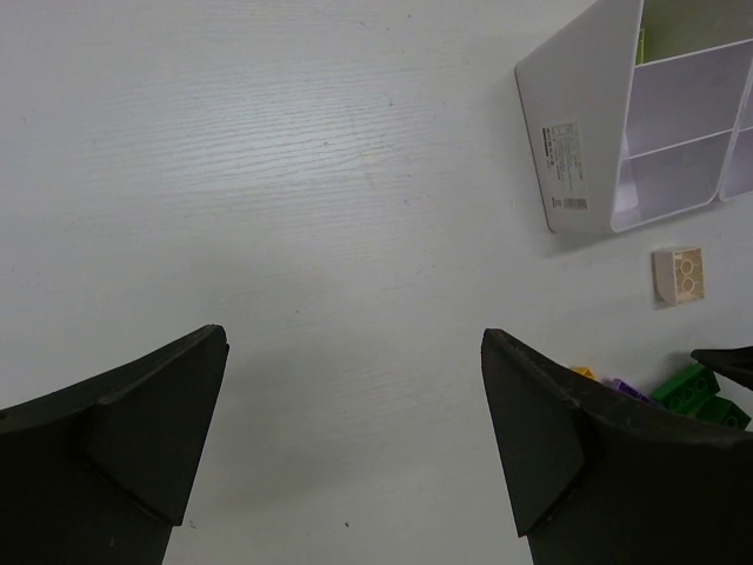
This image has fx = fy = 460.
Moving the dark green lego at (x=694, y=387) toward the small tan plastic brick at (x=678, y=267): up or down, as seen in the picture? up
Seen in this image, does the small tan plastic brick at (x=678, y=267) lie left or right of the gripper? right
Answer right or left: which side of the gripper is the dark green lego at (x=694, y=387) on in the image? right
